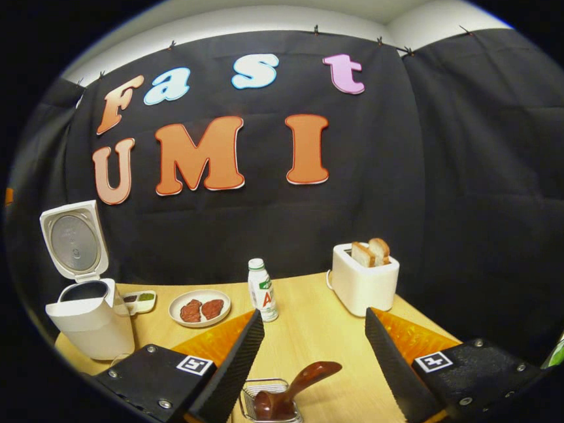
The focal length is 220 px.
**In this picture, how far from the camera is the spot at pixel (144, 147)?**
I'd say 27.0 inches.

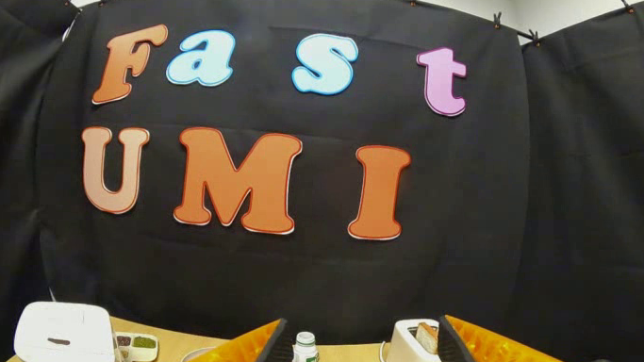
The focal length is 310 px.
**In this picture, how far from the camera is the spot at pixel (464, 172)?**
I'd say 36.2 inches.

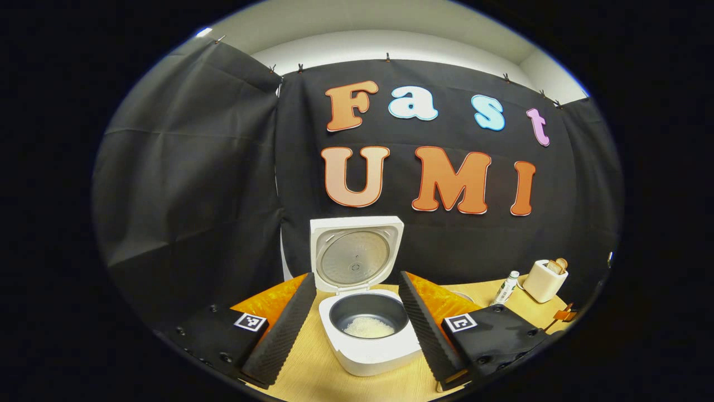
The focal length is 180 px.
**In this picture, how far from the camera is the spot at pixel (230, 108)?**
I'd say 20.4 inches.

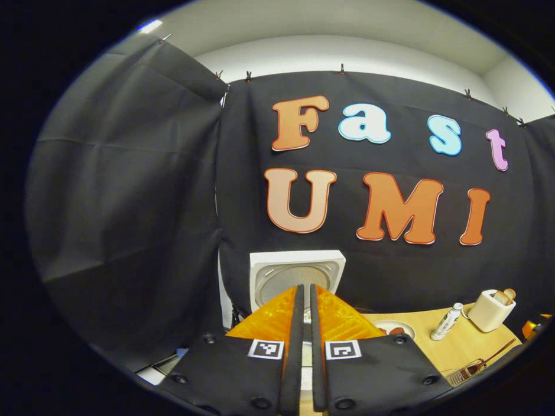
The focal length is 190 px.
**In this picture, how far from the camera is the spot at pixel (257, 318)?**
I'd say 3.7 inches.

